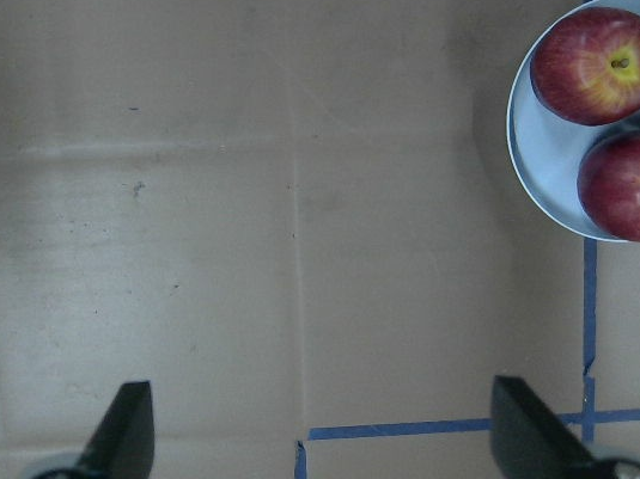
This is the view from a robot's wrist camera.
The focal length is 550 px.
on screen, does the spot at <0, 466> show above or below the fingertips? Below.
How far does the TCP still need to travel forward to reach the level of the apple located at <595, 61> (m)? 0.203
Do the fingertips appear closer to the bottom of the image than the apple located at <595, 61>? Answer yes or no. Yes.
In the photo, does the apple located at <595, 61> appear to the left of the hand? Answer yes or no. No.
